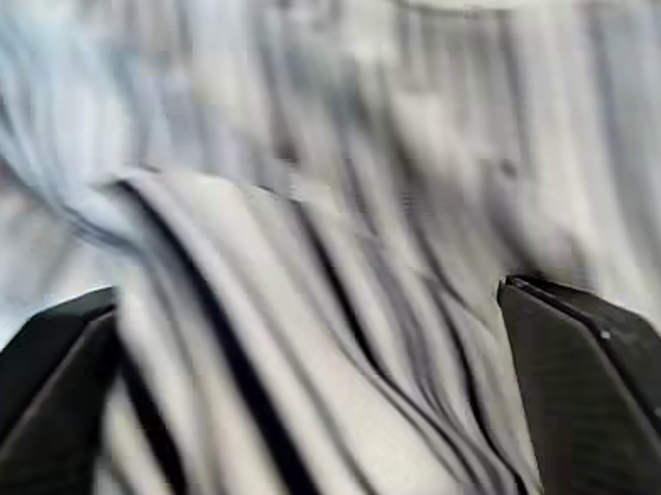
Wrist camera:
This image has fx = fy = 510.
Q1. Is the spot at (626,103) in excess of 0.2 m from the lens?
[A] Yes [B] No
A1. B

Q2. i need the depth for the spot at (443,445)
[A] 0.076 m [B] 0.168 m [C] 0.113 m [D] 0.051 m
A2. A

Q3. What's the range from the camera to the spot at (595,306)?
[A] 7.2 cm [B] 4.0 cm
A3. A

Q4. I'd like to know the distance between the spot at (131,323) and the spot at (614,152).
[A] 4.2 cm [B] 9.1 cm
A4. B

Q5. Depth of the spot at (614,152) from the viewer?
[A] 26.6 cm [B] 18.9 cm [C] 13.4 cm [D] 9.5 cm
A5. D

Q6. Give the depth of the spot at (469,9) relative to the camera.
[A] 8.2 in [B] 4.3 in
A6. B

